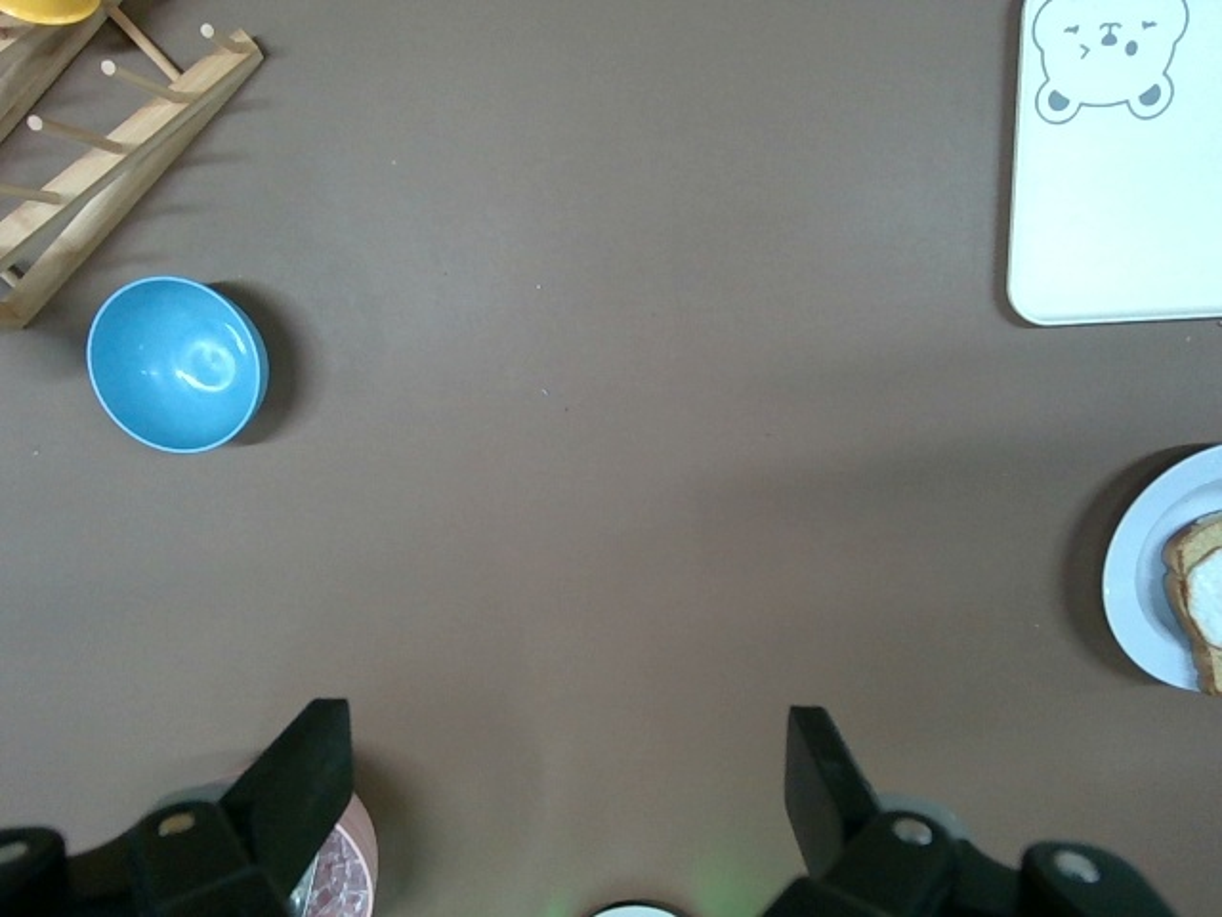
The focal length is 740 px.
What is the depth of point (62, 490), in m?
0.642
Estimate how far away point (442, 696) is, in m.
0.675
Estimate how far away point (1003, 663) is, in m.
0.663
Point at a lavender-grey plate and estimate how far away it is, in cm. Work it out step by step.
Pixel: (1140, 574)
Endpoints: (1147, 673), (1169, 469)
Span in the image = sqrt((1169 - 1147)**2 + (673 - 469)**2) = 205 px
Real span ~ 17.7 cm
Distance from the camera = focal length * real span / span in the image = 740 * 17.7 / 205 = 63.9 cm
